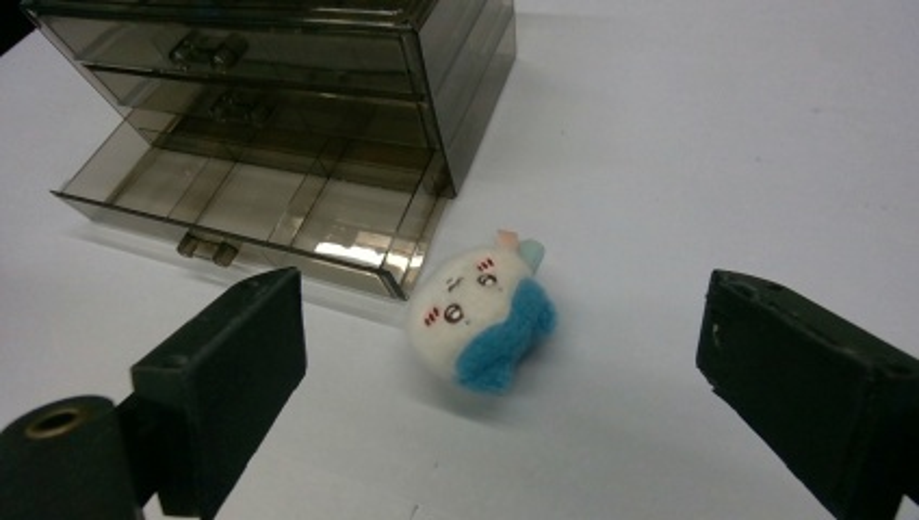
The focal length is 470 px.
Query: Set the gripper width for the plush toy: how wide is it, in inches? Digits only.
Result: 2
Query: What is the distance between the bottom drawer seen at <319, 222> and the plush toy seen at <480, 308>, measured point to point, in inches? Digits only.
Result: 5
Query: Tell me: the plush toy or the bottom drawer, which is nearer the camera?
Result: plush toy
